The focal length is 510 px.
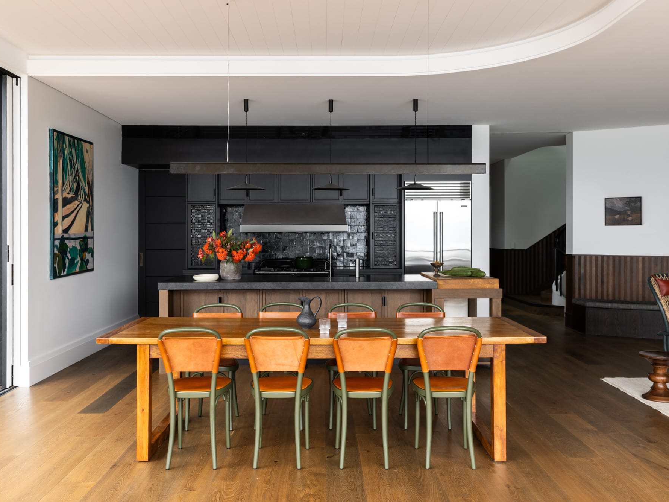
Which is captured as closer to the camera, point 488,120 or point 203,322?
point 203,322

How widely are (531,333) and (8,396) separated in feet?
13.7

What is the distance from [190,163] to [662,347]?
583cm

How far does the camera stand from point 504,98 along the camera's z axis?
536cm

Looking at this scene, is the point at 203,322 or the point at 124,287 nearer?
the point at 203,322

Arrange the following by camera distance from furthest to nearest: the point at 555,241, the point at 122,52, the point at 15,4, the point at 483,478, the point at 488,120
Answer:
the point at 555,241 → the point at 488,120 → the point at 122,52 → the point at 15,4 → the point at 483,478

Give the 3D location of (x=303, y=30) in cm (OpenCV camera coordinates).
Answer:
(-24, -173, 400)

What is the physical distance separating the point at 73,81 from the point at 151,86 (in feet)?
2.26

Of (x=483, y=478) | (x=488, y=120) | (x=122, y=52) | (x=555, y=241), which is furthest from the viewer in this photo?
(x=555, y=241)

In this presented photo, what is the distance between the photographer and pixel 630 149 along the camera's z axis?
23.1 ft

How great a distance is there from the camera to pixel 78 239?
5.52m

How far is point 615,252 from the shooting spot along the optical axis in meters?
7.22

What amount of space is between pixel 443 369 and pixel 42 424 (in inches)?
112

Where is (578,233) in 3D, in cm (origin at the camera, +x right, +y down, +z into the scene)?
(350, -25, 731)

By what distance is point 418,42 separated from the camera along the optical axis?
4.28 meters

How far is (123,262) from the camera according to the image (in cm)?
692

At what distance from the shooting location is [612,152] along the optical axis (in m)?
7.13

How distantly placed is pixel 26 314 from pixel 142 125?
3.15 meters

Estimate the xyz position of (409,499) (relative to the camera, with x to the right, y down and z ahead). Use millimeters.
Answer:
(385, 1269, 2605)

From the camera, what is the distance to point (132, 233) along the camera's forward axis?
7275mm

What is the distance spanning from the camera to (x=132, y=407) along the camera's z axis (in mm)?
4038

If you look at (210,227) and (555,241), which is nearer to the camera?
(210,227)

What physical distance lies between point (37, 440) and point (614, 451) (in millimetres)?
3724
